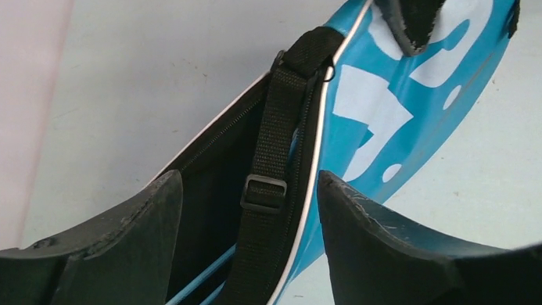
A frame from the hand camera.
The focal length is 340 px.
Euclidean distance to the black strap at 263,242 from fingertips	0.044 m.
